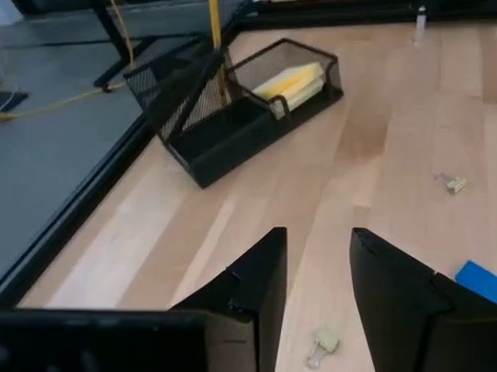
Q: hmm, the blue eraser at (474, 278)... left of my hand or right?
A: Right
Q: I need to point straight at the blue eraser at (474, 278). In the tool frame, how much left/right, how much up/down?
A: Right: 0.118 m, down: 0.088 m
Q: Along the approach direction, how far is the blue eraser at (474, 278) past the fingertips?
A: Roughly 0.106 m
